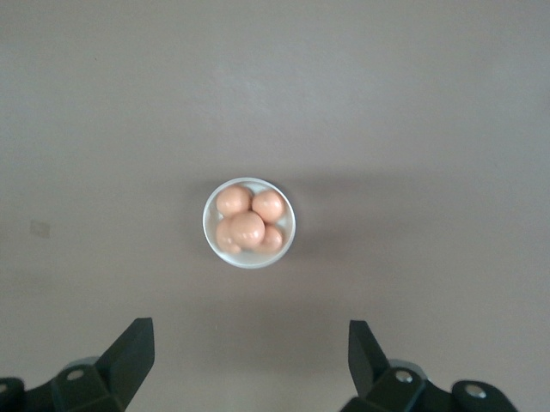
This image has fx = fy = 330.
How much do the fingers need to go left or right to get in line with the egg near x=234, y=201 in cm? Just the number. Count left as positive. +4.0
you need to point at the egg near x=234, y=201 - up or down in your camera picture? up
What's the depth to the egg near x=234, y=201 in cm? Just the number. 41.6
